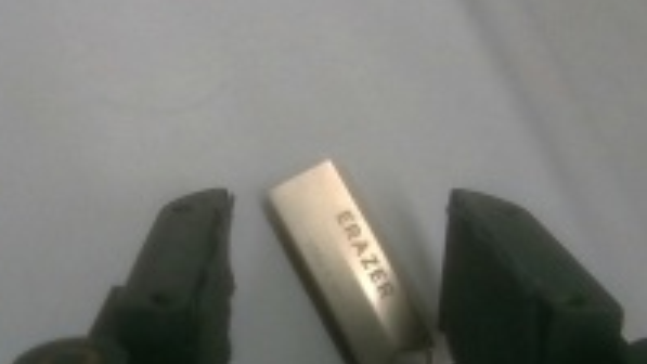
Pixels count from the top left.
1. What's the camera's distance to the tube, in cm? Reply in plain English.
I can't see the tube here.
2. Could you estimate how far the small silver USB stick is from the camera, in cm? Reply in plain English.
The camera is 11.3 centimeters from the small silver USB stick.
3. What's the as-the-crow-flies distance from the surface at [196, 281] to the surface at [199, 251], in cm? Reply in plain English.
roughly 0.6 centimeters
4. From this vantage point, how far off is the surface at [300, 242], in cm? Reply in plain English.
Looks like 11.4 centimeters.
